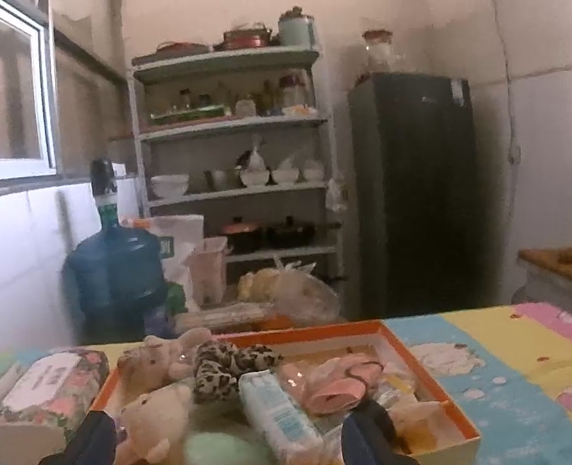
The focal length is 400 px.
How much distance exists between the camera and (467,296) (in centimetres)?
201.7

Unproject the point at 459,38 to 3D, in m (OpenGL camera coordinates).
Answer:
(1.068, 1.216, -2.048)

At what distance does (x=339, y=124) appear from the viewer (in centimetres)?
227.3

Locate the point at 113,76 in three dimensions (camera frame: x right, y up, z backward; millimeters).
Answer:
(-912, 918, -1954)

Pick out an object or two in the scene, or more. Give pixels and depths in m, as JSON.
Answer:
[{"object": "beige plush bear", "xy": [153, 419], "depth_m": 0.235}, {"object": "floral tissue pack", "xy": [47, 406], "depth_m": 0.249}, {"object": "pale blue pack", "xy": [281, 419], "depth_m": 0.227}, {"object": "leopard-print scrunchie", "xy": [231, 364], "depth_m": 0.305}]

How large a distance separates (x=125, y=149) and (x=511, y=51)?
206.7 cm

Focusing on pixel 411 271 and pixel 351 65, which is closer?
pixel 411 271

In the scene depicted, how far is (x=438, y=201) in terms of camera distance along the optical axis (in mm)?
1906

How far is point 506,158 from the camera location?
1857mm

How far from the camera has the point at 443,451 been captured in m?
0.217

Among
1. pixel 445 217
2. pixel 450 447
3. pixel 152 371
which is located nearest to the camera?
pixel 450 447

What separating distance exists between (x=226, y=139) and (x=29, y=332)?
1.674 meters

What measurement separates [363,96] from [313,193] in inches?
24.31

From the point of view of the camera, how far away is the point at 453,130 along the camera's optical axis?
183.8cm

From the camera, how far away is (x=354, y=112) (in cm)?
216.6

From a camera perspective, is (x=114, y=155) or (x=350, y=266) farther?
(x=350, y=266)

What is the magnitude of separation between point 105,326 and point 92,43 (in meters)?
1.528

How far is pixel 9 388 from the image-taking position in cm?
28.4
